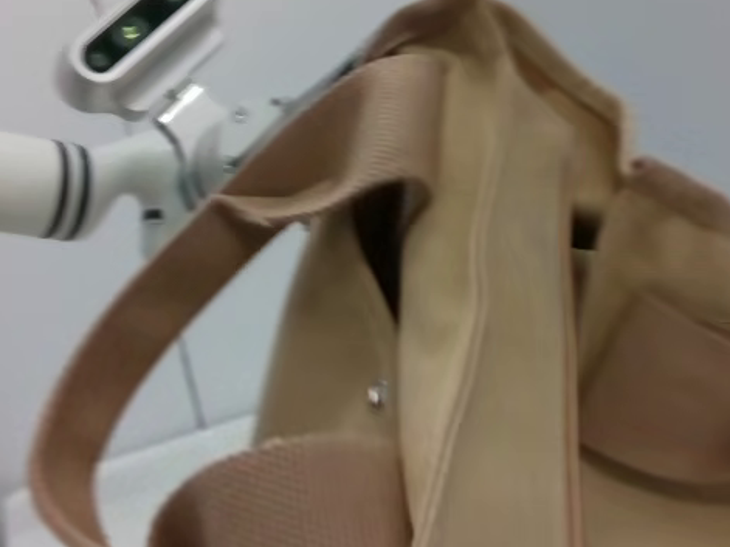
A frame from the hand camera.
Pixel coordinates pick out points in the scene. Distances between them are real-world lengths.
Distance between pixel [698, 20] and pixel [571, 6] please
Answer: The segment joining pixel [698, 20] and pixel [571, 6] has a length of 15.8 centimetres.
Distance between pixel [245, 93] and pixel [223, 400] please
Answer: The segment joining pixel [245, 93] and pixel [223, 400] has a length of 30.0 centimetres.
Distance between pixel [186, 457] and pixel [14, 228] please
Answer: The segment joining pixel [186, 457] and pixel [14, 228] has a length of 37.1 centimetres.
